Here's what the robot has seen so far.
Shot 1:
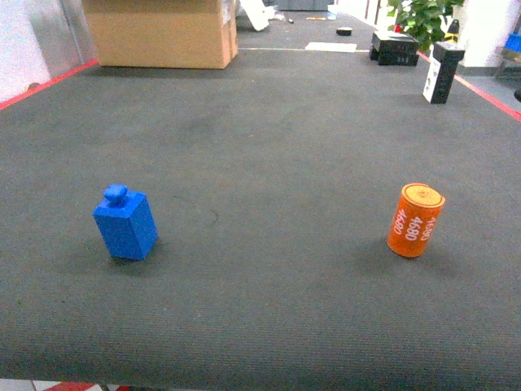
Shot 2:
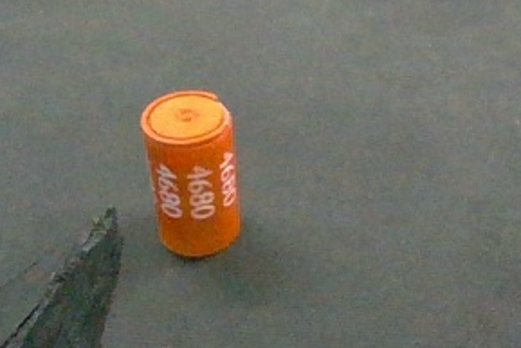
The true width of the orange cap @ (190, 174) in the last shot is 4.4 cm.
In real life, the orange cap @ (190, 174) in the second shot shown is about 9.1 cm long.
